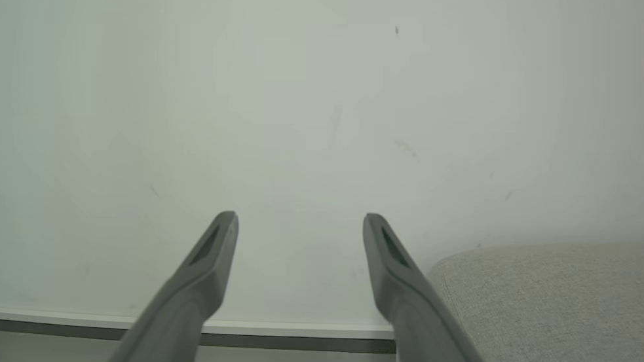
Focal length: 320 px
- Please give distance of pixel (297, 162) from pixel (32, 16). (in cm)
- I'd say 45.2 cm.
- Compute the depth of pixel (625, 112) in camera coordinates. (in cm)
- It's about 45.9 cm away.
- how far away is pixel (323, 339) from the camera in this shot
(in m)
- About 0.648 m from the camera.
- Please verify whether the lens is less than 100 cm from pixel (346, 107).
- Yep
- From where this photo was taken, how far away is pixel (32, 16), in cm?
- The camera is 45.5 cm from pixel (32, 16).
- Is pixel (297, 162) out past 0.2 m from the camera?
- Yep
